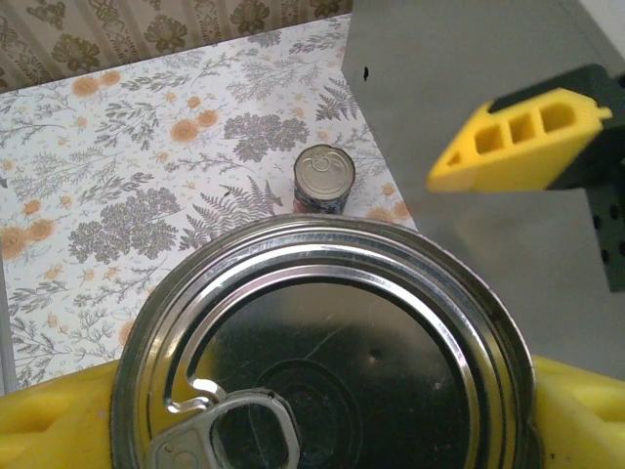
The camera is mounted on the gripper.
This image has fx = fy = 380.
how much behind the point at (435, 79) is the point at (145, 220)

0.128 metres.

Out of the dark-blue can at (322, 333) and the point at (56, 99), which one is the farther away?

The point at (56, 99).

the depth at the point at (456, 407)?

0.071 metres.

how far the point at (56, 99) from the dark-blue can at (322, 333)

0.697 metres.

how far apart the point at (435, 79) and the point at (456, 407)

0.400 metres.

